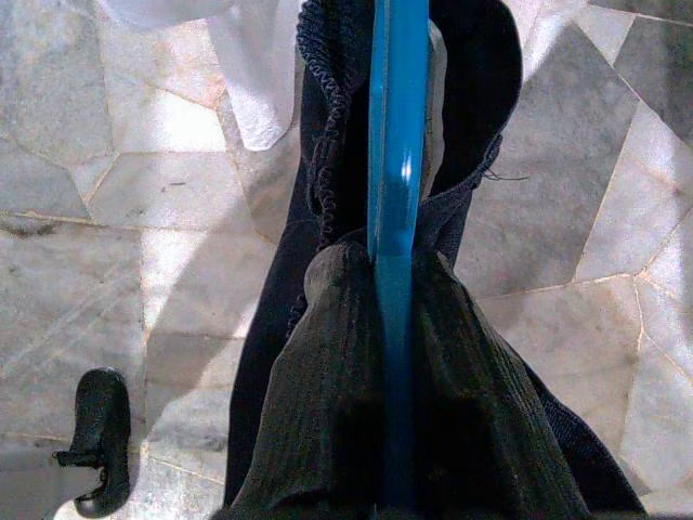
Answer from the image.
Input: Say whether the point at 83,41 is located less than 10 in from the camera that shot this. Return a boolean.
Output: False
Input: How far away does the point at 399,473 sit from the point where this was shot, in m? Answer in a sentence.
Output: In camera coordinates, the point at 399,473 has a depth of 0.068 m.
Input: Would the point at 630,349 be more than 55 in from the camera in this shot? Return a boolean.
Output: False
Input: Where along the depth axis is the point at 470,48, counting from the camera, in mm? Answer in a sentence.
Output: The point at 470,48 is at a depth of 134 mm.
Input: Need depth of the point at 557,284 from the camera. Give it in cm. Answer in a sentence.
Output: Seen from the camera, the point at 557,284 lies at a depth of 69.6 cm.
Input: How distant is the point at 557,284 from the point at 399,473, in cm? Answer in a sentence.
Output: Going straight from the point at 399,473 to the point at 557,284 covers 70.8 cm.
